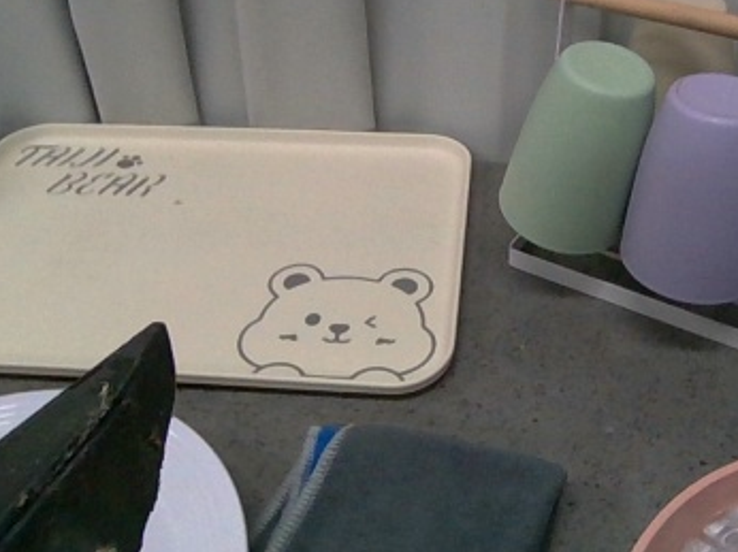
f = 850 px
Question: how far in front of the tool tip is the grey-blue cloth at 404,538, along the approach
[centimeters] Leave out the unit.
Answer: 16.2

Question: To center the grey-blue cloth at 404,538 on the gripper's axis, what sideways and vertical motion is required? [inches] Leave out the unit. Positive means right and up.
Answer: (-0.9, -10.3)

